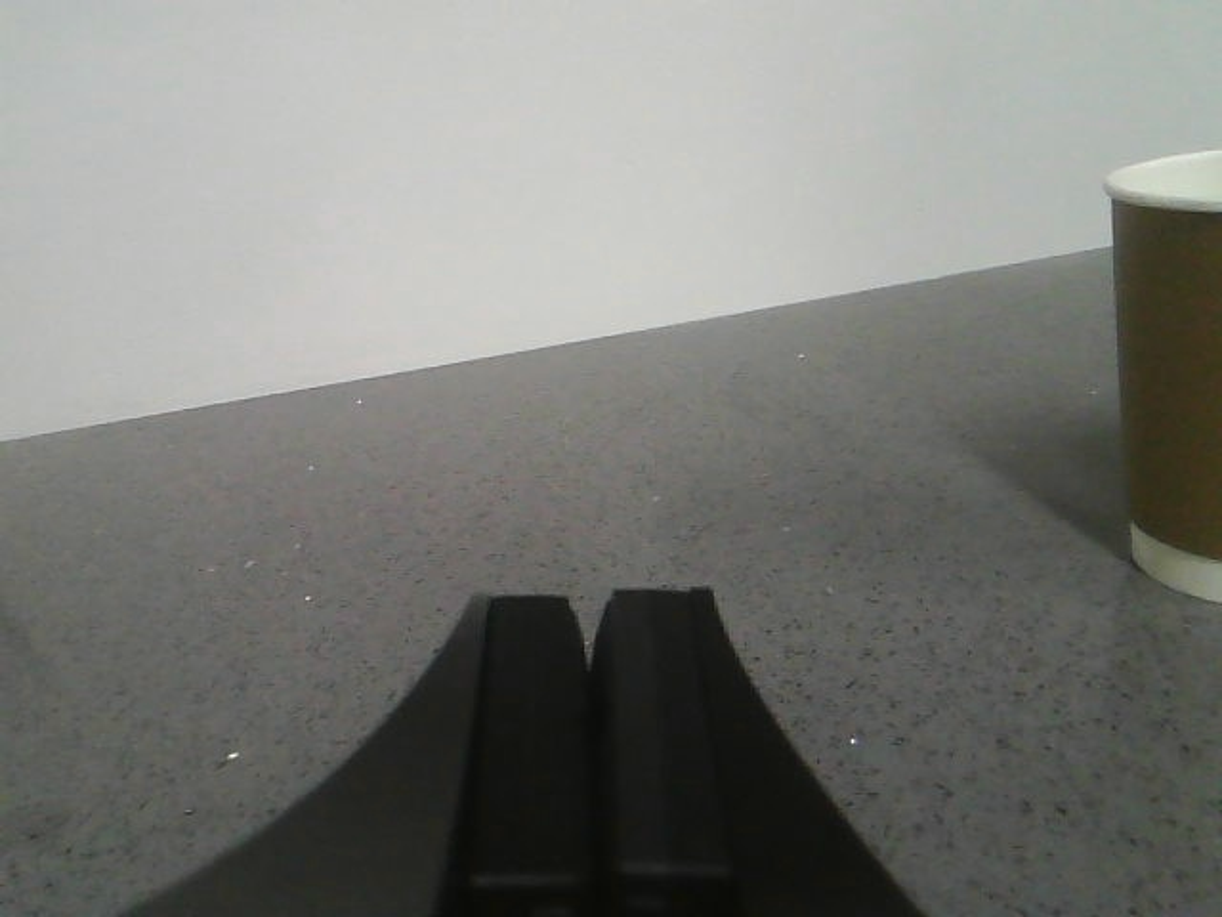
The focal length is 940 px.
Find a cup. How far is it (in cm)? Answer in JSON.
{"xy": [1169, 365], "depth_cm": 28.9}
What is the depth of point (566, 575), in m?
0.37
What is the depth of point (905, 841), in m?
0.23
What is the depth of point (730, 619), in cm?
33.0
